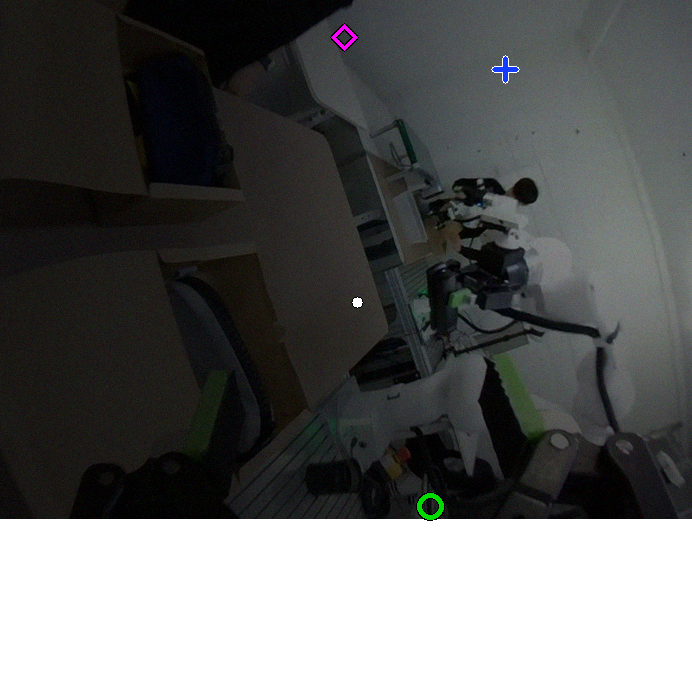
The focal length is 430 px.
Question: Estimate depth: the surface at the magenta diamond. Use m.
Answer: 2.59

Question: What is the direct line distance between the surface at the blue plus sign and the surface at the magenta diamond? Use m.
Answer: 1.42

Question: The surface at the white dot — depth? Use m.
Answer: 1.06

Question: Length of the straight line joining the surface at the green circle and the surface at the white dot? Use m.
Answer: 0.70

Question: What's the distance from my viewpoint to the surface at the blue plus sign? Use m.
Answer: 3.10

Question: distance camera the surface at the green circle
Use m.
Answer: 1.15

